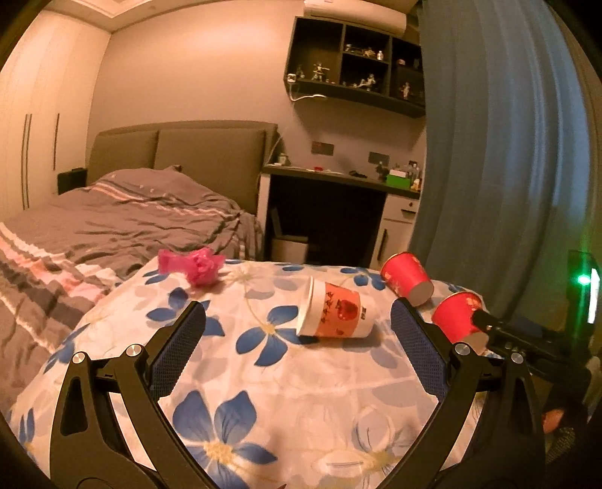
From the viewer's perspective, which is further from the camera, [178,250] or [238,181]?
[238,181]

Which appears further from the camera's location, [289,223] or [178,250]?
[289,223]

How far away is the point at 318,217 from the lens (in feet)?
5.056

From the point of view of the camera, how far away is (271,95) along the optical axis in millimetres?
1473

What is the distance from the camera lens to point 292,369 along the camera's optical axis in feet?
0.662

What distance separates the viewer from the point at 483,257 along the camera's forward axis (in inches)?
25.65

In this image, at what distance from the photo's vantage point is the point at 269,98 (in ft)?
4.862

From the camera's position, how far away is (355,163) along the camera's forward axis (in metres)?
1.673

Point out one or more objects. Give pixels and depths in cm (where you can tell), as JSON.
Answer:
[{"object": "dark desk", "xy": [339, 181], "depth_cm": 121.8}, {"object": "flowered cloth", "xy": [263, 376], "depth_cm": 18.8}, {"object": "crumpled pink bag", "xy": [196, 265], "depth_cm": 29.7}, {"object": "blue curtain", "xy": [500, 151]}]

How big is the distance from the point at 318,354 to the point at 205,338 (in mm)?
125

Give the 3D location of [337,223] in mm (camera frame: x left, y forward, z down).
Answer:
(-261, 1537, -111)

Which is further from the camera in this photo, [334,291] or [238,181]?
[238,181]

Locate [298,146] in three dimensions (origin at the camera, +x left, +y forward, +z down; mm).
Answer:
(4, 1628, -703)

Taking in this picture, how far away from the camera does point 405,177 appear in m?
1.428

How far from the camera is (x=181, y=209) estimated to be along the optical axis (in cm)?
112.5

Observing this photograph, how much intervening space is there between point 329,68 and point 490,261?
157.5 cm

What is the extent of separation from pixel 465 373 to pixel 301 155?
174.1cm

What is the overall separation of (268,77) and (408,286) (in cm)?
175.4
